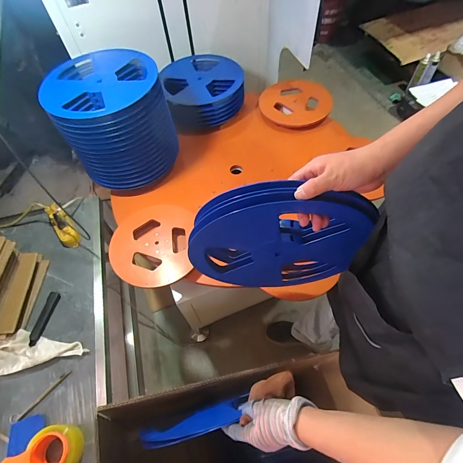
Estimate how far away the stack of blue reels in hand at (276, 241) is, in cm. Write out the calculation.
Opposite edges: (188, 237), (373, 229)
Real size across the view ≈ 32.6 cm
Size in pixels = √((373 - 188)² + (237 - 229)²) = 185 px
Focal length ≈ 290 px
Depth = focal length · real size / size in pixels = 290 · 32.6 / 185 = 51.1 cm
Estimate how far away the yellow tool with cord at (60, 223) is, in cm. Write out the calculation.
Opposite edges: (52, 204), (76, 247)
Real size across the view ≈ 15.7 cm
Size in pixels = √((76 - 52)² + (247 - 204)²) = 49 px
Depth = focal length · real size / size in pixels = 290 · 15.7 / 49 = 92.9 cm
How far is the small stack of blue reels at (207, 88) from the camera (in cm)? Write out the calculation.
Opposite edges: (160, 80), (244, 80)
Real size across the view ≈ 31.2 cm
Size in pixels = 244 - 160 = 84 px
Depth = focal length · real size / size in pixels = 290 · 31.2 / 84 = 107.7 cm
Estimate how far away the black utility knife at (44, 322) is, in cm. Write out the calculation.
Opposite edges: (57, 292), (29, 347)
Real size across the view ≈ 17.0 cm
Size in pixels = √((57 - 29)² + (347 - 292)²) = 62 px
Depth = focal length · real size / size in pixels = 290 · 17.0 / 62 = 79.5 cm
